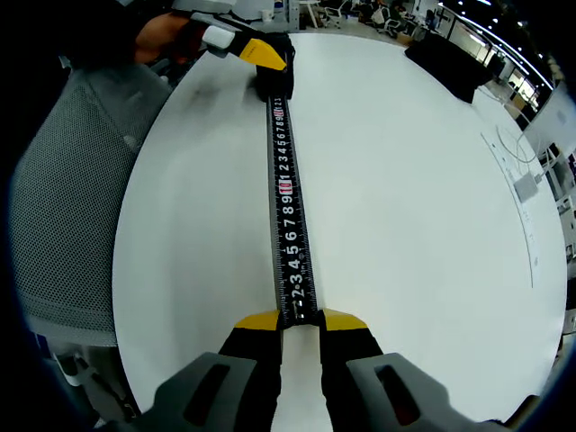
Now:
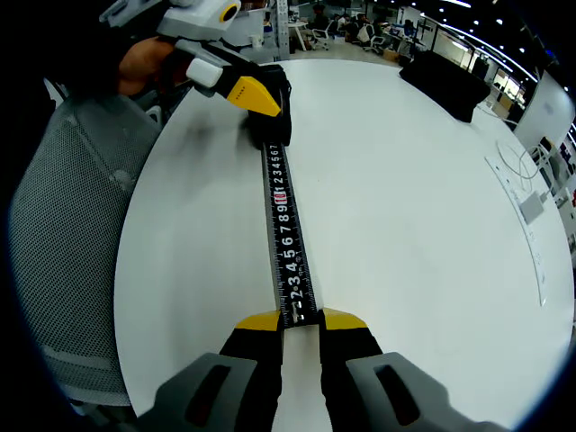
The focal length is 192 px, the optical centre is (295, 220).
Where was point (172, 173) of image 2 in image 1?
[181, 126]
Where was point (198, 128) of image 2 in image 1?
[207, 89]
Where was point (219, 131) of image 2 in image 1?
[227, 91]
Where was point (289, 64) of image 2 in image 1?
[297, 36]
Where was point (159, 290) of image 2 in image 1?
[161, 224]
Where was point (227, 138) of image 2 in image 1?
[234, 96]
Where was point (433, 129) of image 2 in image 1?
[432, 103]
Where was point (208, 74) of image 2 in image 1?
[222, 37]
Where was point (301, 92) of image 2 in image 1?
[306, 61]
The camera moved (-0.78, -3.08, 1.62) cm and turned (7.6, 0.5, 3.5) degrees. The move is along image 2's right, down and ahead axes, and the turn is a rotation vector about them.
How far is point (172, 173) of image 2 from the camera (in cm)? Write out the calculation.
Same point in image 1: (181, 126)
Lens distortion: too large to triangulate
Depth by eye ≈ 19.7 cm
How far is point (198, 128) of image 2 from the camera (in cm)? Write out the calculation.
Same point in image 1: (207, 89)
Lens distortion: too large to triangulate
Depth by eye ≈ 24.0 cm
